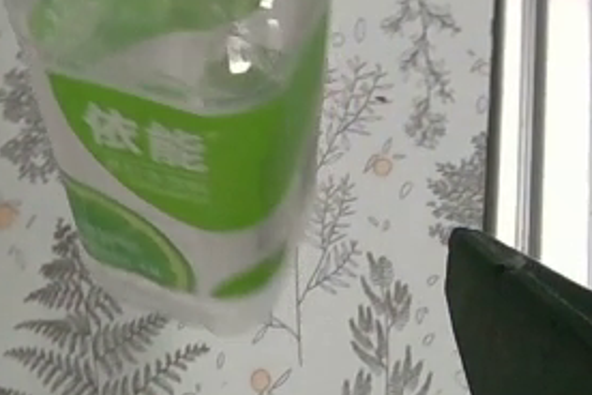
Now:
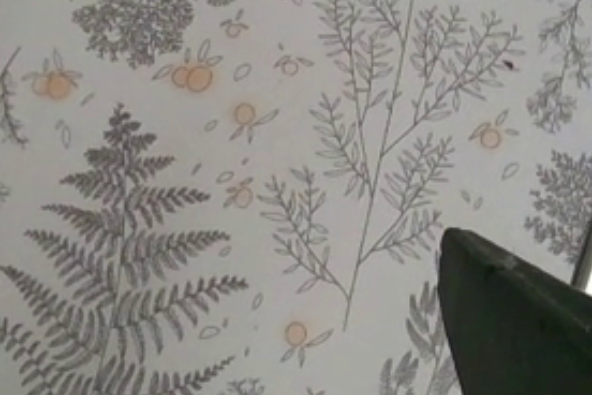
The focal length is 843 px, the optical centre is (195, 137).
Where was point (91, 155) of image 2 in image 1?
[45, 270]
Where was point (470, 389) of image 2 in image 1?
on the gripper
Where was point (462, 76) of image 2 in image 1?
[345, 119]
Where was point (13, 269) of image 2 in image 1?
[3, 388]
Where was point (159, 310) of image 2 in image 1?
[138, 390]
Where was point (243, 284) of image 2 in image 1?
[204, 348]
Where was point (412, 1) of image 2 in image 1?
hidden
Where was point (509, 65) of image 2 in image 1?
[381, 99]
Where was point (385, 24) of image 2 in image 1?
hidden
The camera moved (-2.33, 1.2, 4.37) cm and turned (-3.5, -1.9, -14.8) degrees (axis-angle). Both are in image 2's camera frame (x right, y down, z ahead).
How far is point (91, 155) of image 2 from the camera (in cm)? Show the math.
Match in image 1: (45, 270)
Lens distortion: small
Corrected for the turn = (45, 270) rotated by (3.5, 1.9, 14.8) degrees = (52, 179)
Disparity in x = 52 - 91 = -39 px
Pixels from centre = 52 - 195 = -143 px
Depth = (focal length * move right - pixels from centre * move ahead) / disparity = (843 * (-2.33) - (-143) * 4.37) / (-39) = (-1964.19 - (-624.91)) / (-39) = -1339.28 / (-39) = 34.3 cm
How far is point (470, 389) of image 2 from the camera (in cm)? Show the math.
Match in image 1: it moves with the camera, so can't triangulate
Depth by eye ~ 12.9 cm
